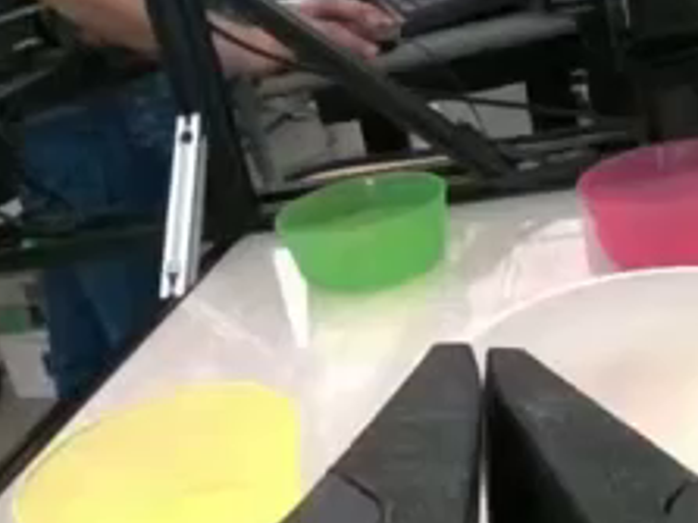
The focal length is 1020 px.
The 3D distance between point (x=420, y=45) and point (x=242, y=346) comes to 74.7 centimeters.
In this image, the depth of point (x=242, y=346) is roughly 68.0 centimeters.
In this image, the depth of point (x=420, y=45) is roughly 132.3 centimeters.
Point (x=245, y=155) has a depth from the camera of 87.1 centimeters.
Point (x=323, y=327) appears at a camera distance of 67.3 centimeters.
